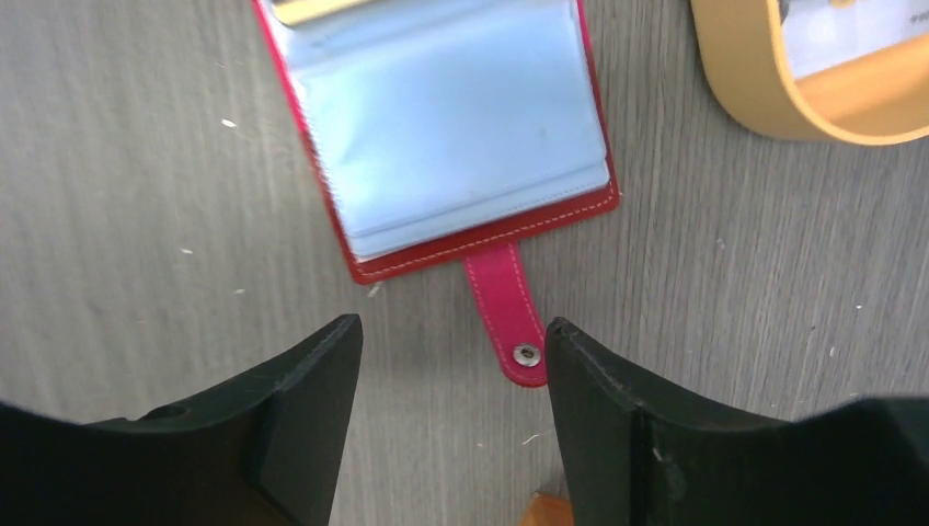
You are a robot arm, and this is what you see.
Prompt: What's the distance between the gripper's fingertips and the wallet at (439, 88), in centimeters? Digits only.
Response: 7.7

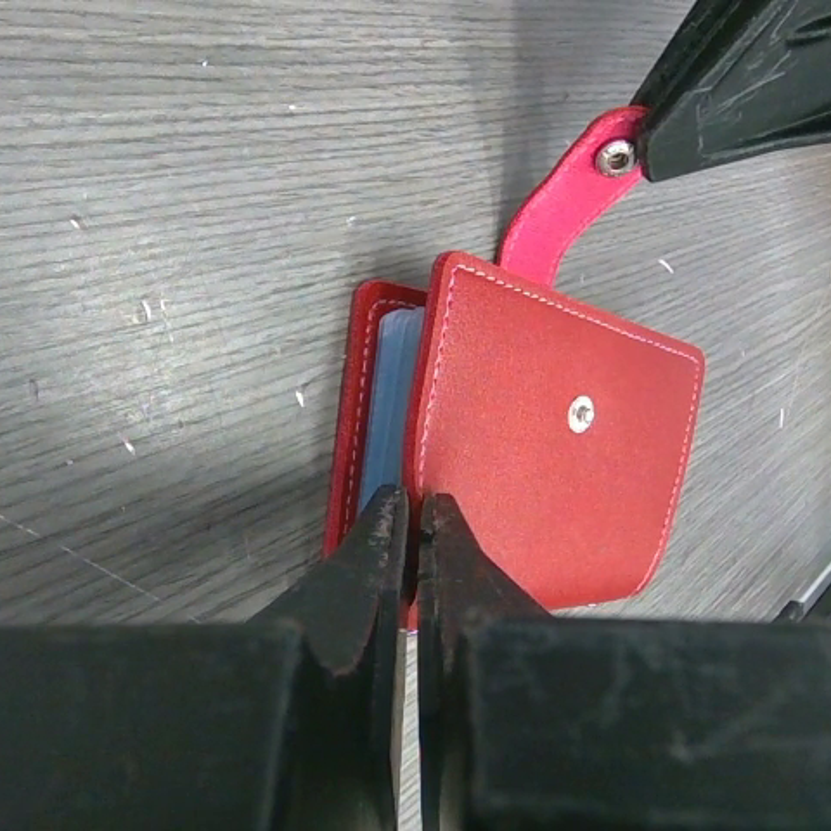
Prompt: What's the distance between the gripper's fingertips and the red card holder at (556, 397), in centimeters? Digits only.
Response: 4.5

